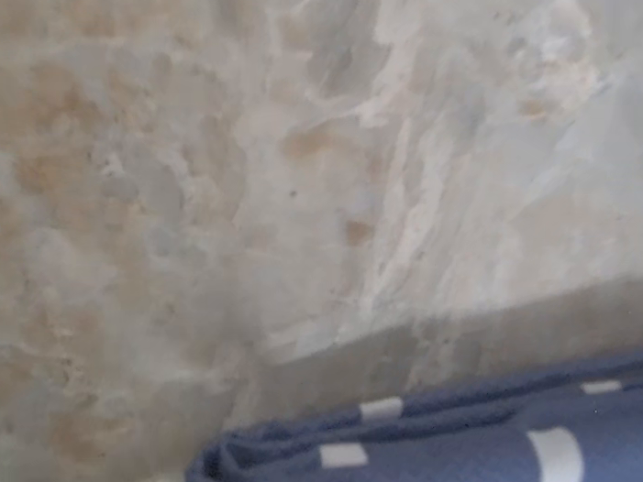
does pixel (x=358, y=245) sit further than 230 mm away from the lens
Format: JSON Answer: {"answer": false}
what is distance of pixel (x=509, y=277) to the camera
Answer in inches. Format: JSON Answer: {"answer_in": 4.9}
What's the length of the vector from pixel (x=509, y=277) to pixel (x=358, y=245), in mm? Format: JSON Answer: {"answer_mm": 34}
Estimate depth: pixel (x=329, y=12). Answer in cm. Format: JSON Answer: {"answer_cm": 9.3}
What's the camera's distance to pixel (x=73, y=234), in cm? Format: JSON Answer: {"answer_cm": 8.4}
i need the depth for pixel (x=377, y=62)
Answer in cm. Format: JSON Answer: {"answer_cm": 10.0}
